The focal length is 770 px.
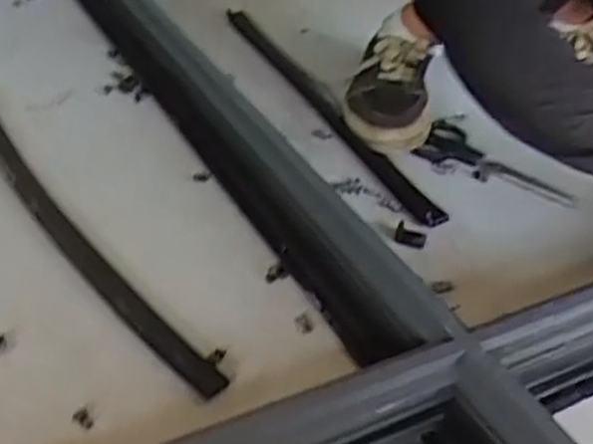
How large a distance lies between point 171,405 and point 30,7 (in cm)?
82.4

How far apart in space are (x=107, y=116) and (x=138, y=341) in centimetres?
36.4

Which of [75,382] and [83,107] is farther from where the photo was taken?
[83,107]

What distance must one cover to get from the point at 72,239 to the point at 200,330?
173mm

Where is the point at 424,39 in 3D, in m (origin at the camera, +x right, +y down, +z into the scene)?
(0.149, -0.213, 0.907)

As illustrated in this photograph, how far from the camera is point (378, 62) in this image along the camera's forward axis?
3.056ft

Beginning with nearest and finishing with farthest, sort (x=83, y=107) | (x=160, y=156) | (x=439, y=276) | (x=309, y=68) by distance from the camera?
1. (x=439, y=276)
2. (x=160, y=156)
3. (x=83, y=107)
4. (x=309, y=68)

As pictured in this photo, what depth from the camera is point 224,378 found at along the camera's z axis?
62.0 centimetres

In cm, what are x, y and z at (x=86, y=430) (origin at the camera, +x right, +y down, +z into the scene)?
(-15.7, 15.6, 57.0)

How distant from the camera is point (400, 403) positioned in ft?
1.773

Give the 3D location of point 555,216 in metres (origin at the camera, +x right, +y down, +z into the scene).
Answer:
(0.286, -0.006, 0.863)

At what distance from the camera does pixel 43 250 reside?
722mm

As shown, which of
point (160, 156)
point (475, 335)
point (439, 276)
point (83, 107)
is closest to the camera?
point (475, 335)

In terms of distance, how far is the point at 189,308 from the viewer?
675mm

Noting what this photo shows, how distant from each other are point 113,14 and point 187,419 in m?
0.720

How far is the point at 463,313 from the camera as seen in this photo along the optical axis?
731mm

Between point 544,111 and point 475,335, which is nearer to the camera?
point 475,335

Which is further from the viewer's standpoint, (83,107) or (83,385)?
(83,107)

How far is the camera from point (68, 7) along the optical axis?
119.1cm

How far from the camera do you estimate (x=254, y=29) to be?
1.170m

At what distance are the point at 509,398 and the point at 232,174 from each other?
408 millimetres

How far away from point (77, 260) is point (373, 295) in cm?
27.8

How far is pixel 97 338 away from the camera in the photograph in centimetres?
63.8
